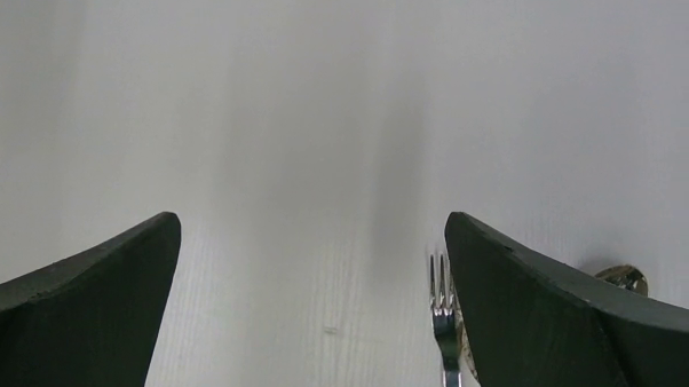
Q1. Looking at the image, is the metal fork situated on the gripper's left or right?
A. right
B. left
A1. A.

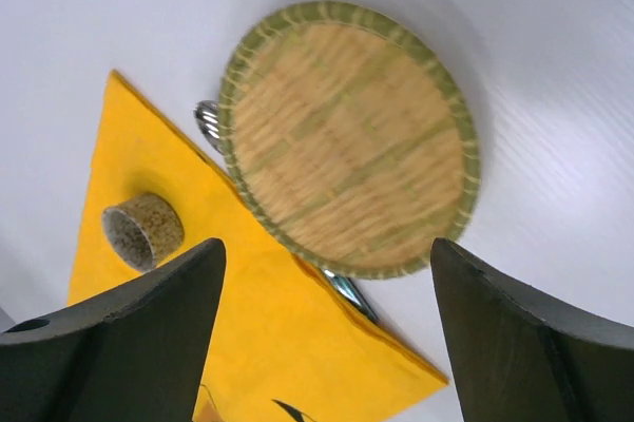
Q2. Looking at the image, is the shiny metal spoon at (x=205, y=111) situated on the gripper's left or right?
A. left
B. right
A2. A.

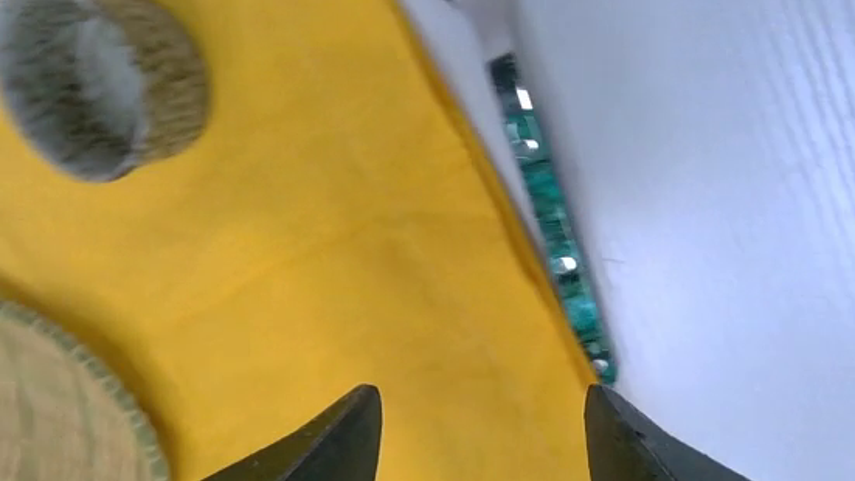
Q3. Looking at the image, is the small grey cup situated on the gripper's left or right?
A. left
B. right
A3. A.

